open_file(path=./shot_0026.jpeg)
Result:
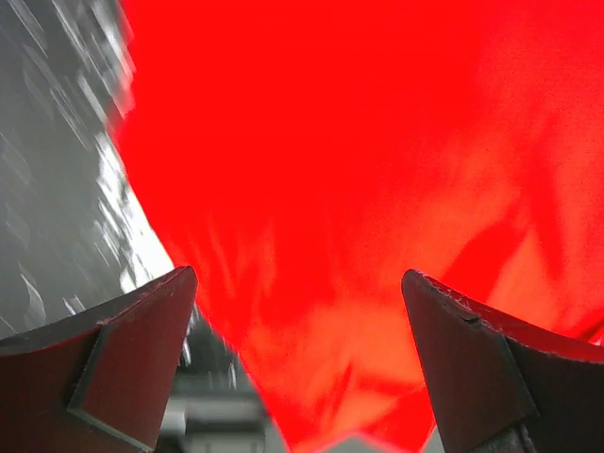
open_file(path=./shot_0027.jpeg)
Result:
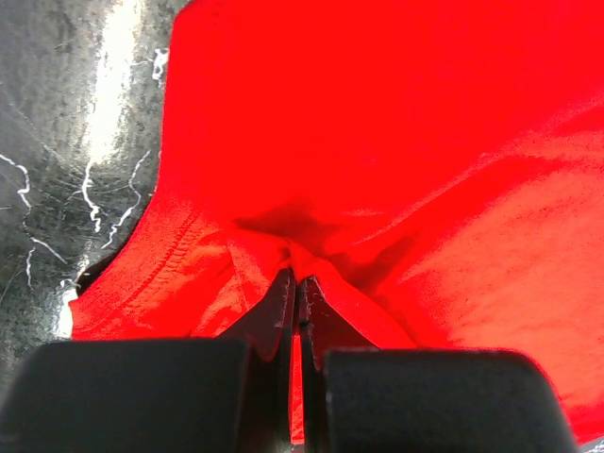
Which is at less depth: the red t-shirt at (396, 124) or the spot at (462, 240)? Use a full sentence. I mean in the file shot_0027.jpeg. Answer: Of the red t-shirt at (396, 124) and the spot at (462, 240), the lower depth value goes to the red t-shirt at (396, 124).
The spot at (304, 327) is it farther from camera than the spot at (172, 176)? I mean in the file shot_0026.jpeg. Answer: Yes.
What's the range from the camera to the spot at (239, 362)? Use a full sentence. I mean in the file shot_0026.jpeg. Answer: Along the camera's viewing axis, the spot at (239, 362) is 31.0 cm out.
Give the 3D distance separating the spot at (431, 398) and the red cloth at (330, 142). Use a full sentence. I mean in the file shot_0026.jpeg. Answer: The real-world distance between the spot at (431, 398) and the red cloth at (330, 142) is approximately 18.5 cm.
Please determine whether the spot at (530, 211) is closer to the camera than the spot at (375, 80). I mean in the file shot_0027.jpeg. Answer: No.
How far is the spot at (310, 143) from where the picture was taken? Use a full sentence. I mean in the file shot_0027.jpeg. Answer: From the look of it, the spot at (310, 143) is 13.9 cm from the camera.
